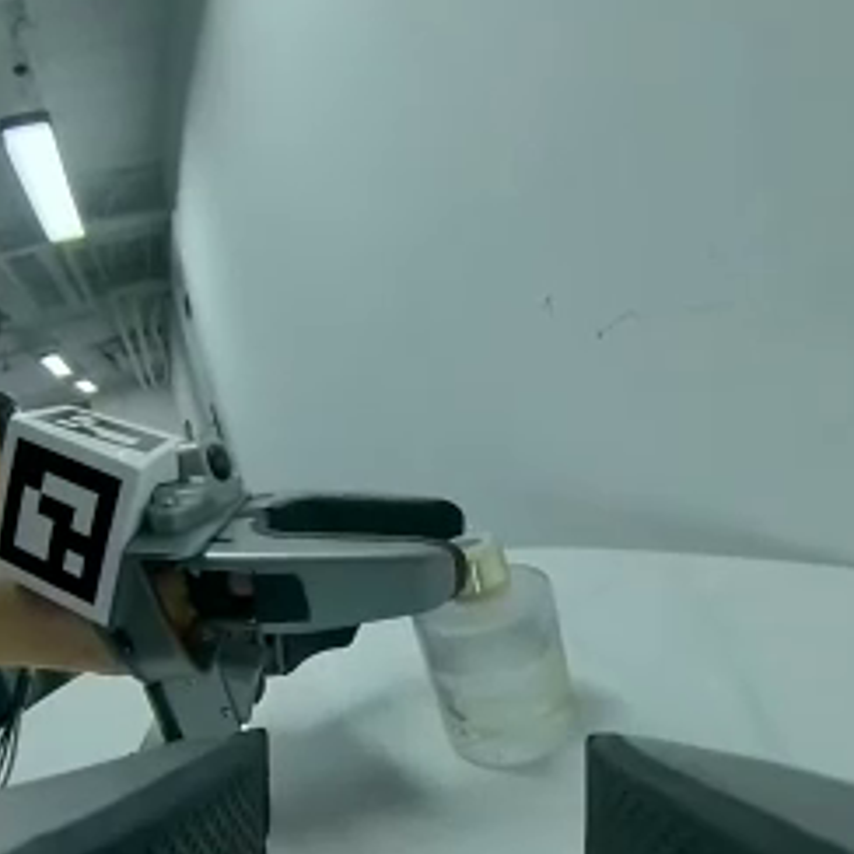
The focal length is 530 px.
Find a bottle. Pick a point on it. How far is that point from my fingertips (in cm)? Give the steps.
Where the fingertips would meet: pixel (372, 718), depth ~ 10.7 cm
Bottle: pixel (505, 663), depth ~ 22.9 cm
Ahead = object depth - fingertip depth = 22.9 - 10.7 = 12.2 cm
Right of the fingertips ~ 5.2 cm
Down from the fingertips ~ 3.5 cm
Straight-line distance = sqrt(ahead**2 + right**2 + down**2) = sqrt(12.2**2 + 5.2**2 + 3.5**2) = 13.7 cm
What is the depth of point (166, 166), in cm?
267.1
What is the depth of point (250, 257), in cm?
151.5
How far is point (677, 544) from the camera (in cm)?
42.5
